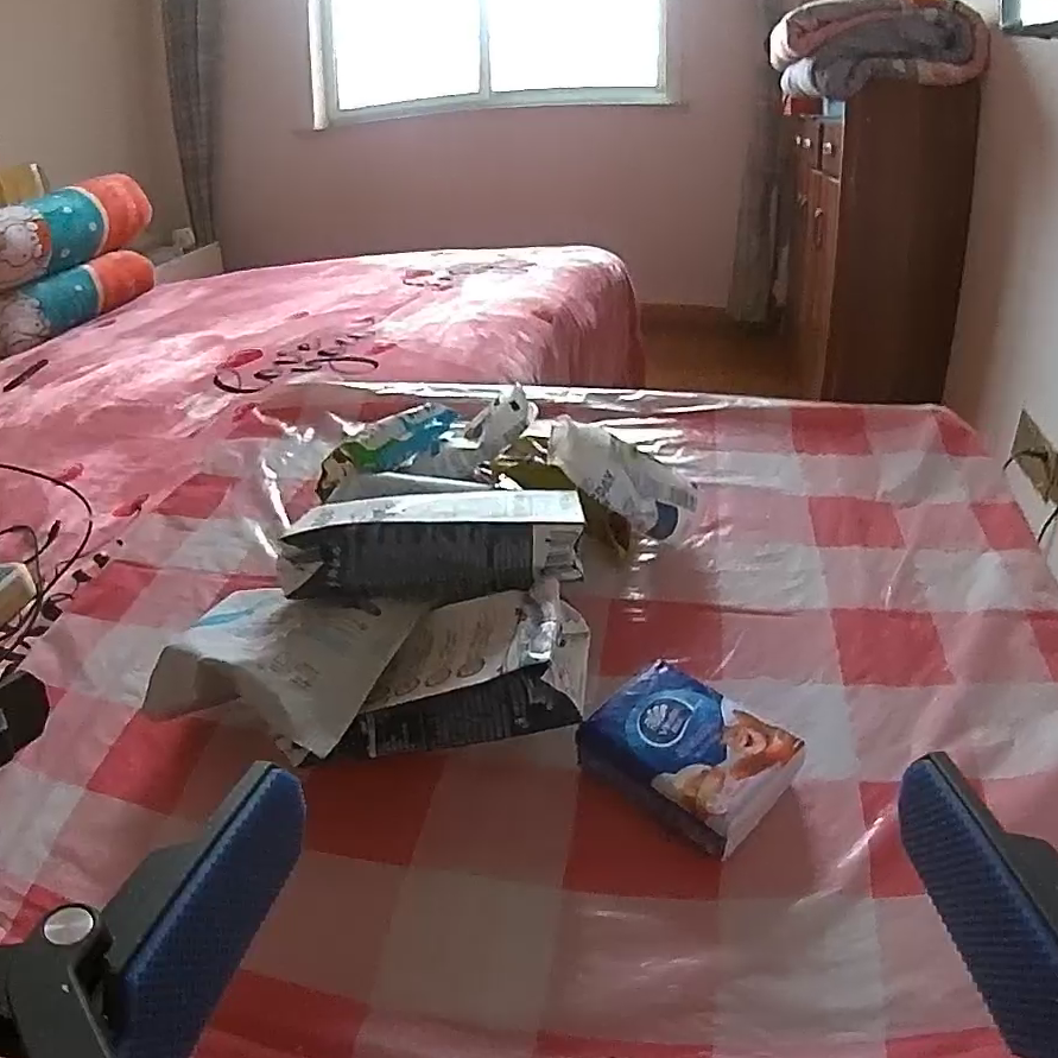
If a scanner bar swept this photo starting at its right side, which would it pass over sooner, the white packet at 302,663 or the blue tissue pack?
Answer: the blue tissue pack
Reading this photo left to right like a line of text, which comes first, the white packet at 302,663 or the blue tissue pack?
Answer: the white packet
